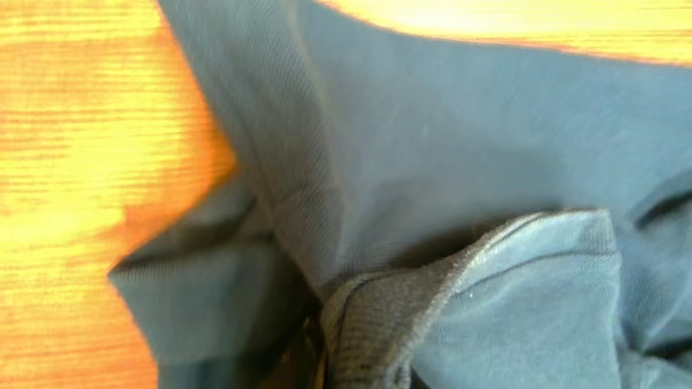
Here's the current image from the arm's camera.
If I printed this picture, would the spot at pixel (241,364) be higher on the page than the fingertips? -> no
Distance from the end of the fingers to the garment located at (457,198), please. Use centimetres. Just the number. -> 12.8
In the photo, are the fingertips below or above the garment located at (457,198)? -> below
